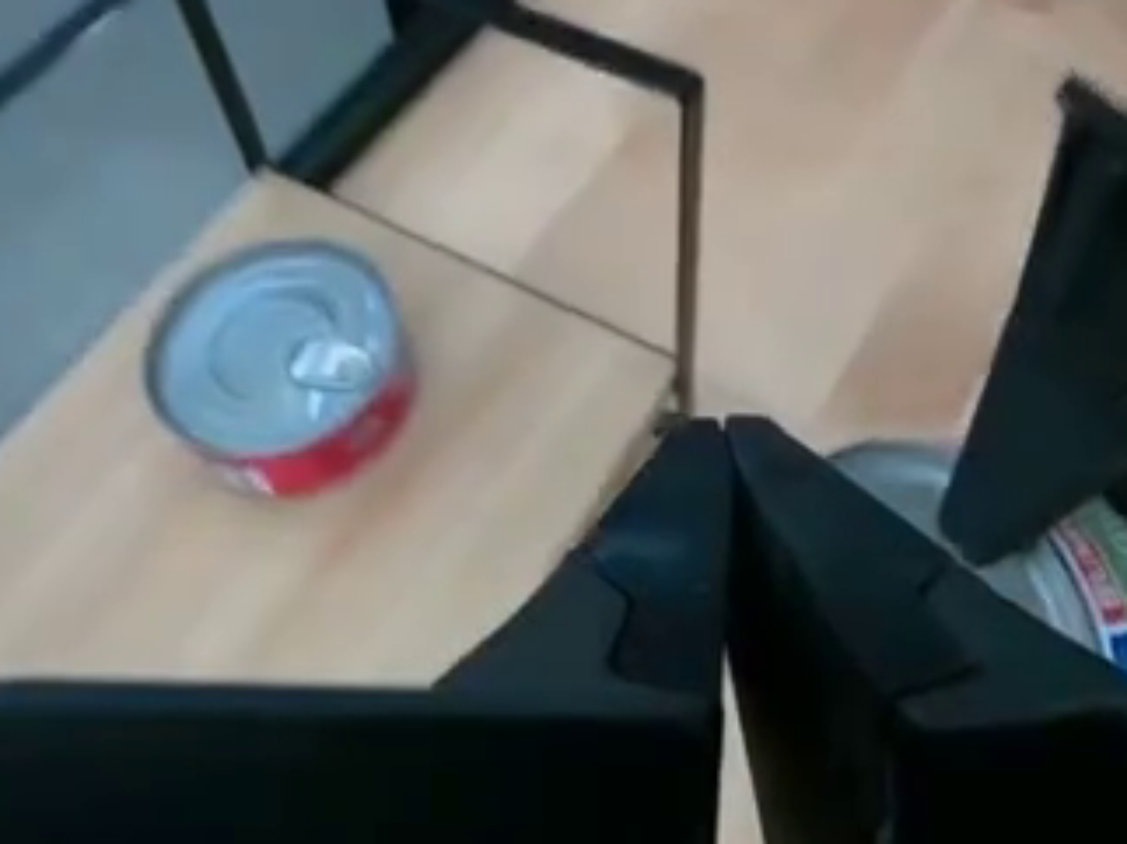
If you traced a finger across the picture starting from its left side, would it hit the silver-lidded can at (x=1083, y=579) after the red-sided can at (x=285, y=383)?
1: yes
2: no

1: yes

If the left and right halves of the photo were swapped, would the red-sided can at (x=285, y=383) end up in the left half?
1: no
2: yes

1: no

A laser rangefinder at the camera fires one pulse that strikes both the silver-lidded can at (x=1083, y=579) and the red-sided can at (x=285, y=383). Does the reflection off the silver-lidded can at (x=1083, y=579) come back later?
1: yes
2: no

2: no

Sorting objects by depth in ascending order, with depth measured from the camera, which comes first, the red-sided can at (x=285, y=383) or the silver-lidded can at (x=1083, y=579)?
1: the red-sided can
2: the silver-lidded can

2: the silver-lidded can

